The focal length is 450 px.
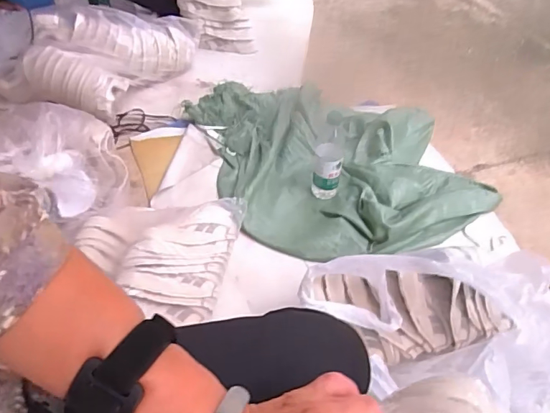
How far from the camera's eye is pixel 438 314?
75.3cm

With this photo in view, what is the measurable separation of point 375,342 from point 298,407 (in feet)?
1.67

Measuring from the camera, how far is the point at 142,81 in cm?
131.3

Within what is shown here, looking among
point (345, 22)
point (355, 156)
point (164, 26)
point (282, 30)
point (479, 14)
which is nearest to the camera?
point (355, 156)

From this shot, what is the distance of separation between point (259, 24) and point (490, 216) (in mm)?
983

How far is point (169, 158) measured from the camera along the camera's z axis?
116.2 centimetres

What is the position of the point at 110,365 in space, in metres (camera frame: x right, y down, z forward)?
(-0.088, 0.084, 0.240)

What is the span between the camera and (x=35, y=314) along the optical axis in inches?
9.17

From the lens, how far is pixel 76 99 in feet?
3.84

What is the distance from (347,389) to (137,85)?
1.19 m

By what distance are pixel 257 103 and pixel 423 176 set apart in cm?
47.6

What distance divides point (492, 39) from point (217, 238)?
4.980ft

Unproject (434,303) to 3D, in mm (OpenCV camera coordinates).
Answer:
(265, 162, 751)

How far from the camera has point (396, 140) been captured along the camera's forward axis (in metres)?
1.16

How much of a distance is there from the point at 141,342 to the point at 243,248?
0.69m

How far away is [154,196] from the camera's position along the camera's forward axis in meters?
1.06

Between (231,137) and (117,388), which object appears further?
(231,137)

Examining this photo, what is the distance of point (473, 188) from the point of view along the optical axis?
1.08 meters

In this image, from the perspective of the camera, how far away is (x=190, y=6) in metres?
1.46

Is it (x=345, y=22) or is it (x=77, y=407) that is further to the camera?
(x=345, y=22)

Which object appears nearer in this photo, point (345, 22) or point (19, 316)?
point (19, 316)

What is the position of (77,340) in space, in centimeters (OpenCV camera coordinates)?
(-10.4, 7.1, 23.8)

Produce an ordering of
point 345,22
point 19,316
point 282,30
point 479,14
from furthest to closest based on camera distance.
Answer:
point 479,14
point 345,22
point 282,30
point 19,316
